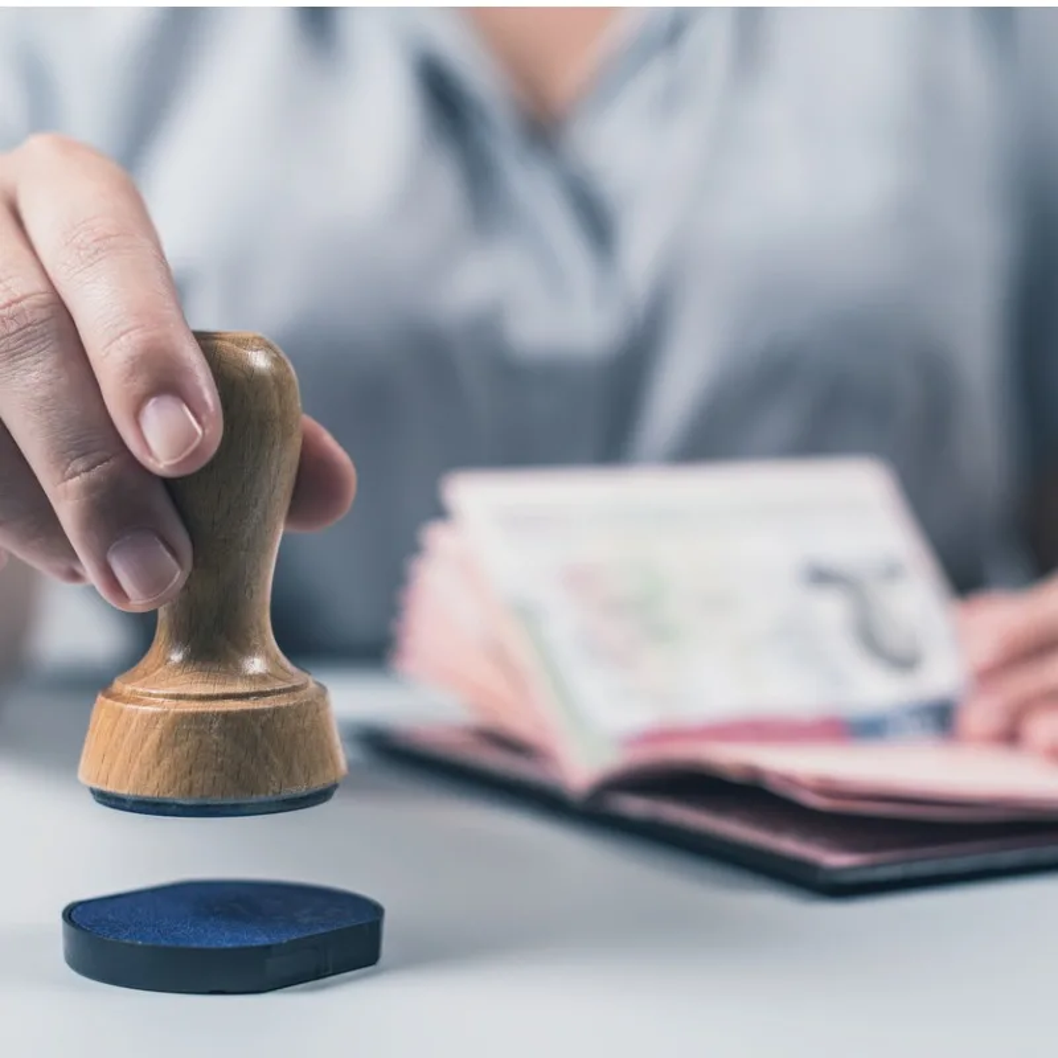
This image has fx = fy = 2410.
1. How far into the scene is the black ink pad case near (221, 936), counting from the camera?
404 mm
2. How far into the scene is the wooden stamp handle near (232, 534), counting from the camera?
410 mm
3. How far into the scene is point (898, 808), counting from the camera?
490 mm
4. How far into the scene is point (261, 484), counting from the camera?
408 mm
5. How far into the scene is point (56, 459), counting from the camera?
404 mm
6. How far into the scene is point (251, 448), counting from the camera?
403 mm
